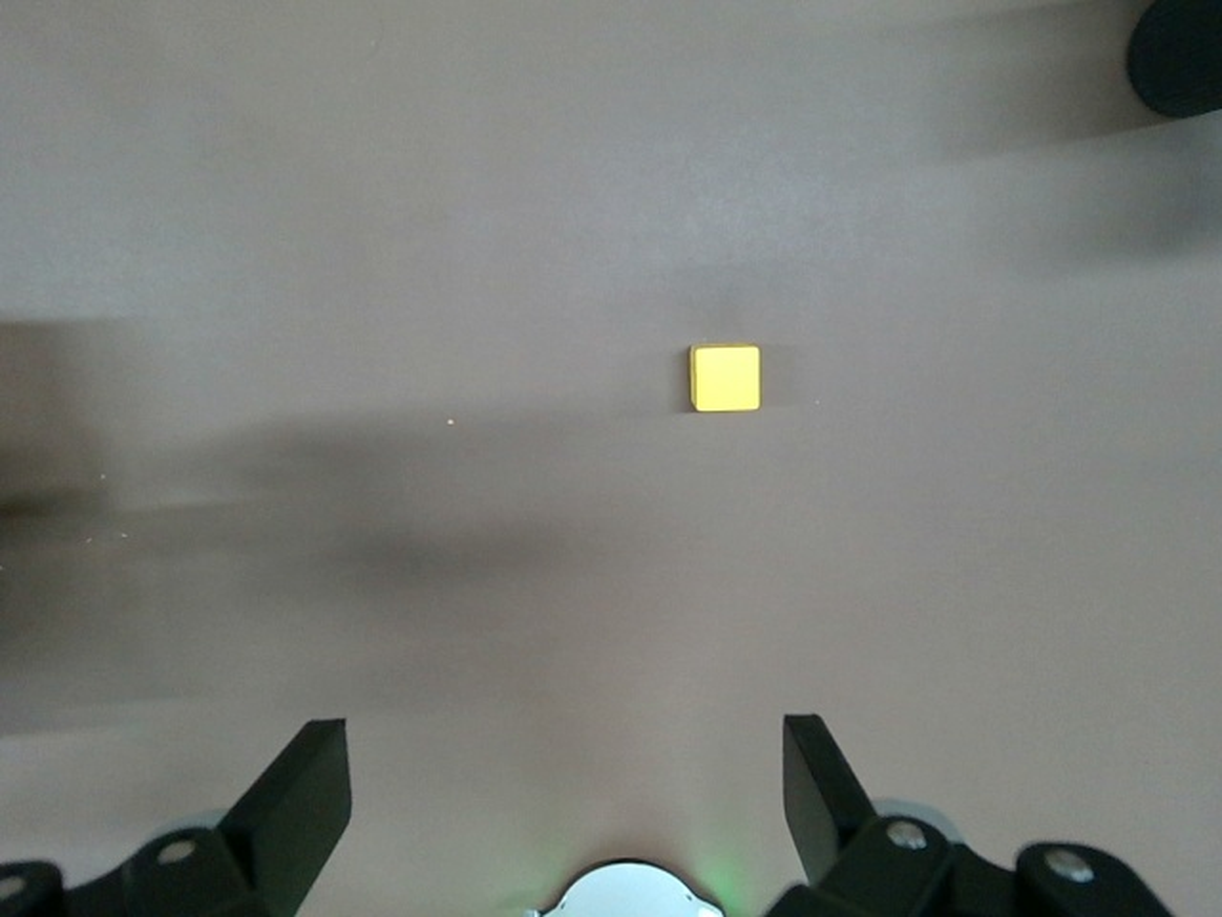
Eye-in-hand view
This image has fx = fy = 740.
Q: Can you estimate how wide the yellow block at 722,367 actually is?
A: 52 mm
